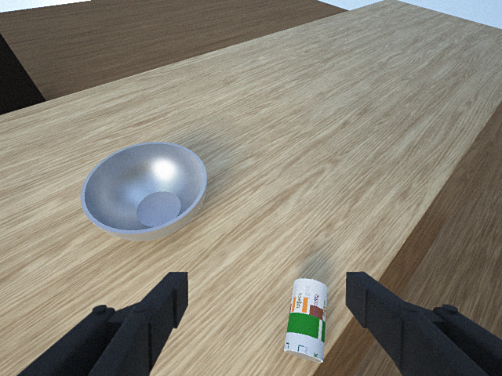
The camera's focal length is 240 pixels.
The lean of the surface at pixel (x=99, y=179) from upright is 10 degrees.
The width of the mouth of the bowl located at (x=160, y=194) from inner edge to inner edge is 12.1 centimeters.
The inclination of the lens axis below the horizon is 51 degrees.
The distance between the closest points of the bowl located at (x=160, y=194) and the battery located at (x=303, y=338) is 12.4 centimeters.
